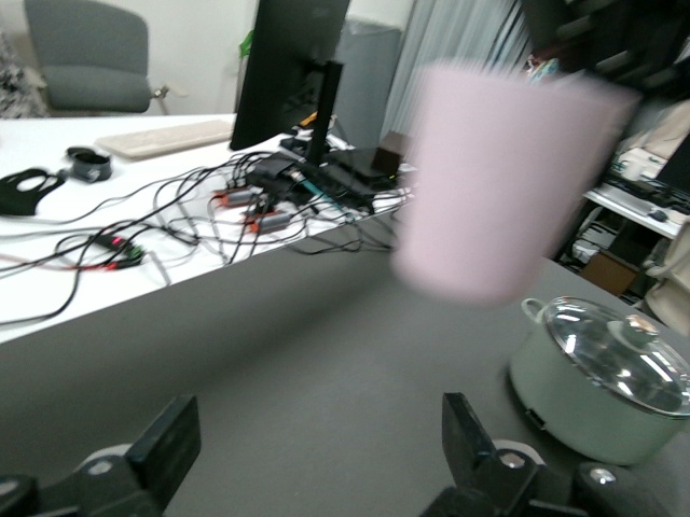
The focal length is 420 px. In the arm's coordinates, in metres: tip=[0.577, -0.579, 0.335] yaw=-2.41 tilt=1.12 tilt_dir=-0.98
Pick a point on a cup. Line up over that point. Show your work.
Cup: pixel (498, 178)
Going straight down, the gripper lands: below the picture
Gap right in the picture ~ 0.059 m
Gap up in the picture ~ 0.081 m
Picture right, in the arm's axes = (cos(yaw), sin(yaw)) = (cos(-2.41), sin(-2.41)) = (-0.744, -0.668)
Picture up, in the arm's axes = (-sin(yaw), cos(yaw)) = (0.668, -0.744)
Move = gap right * picture right + gap up * picture up = 0.059 * (-0.744, -0.668) + 0.081 * (0.668, -0.744) = (0.010, -0.100) m
New position = tip + move = (0.577, -0.579) + (0.010, -0.100) = (0.587, -0.679) m
Distance to move = sqrt(0.010**2 + (-0.100)**2) = 0.100 m
Already lined up (within 0.02 m)? 0.100 >= 0.02, so no
